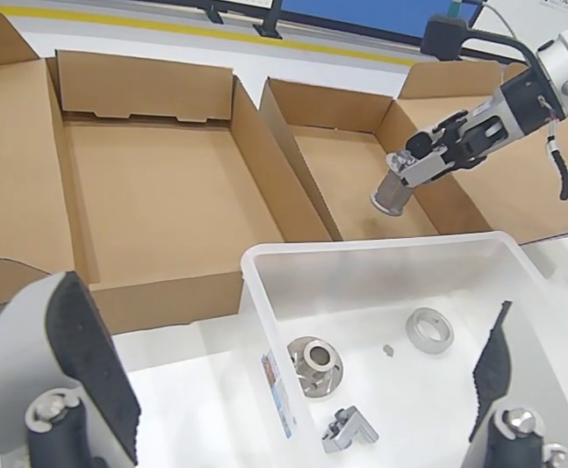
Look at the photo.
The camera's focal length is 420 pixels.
the small bracket at [349, 428] observed depth (inches)	13.1
the small bracket at [349, 428]–the flanged hub at [318, 362] distance (inches)	2.5
estimated 3D distance, pixel [404, 354] to pixel [514, 320] (inches)	13.3
the flanged hub at [318, 362] compared to pixel [514, 320], nearer	pixel [514, 320]
distance from pixel [468, 224] to pixel [165, 205] (inches)	13.9
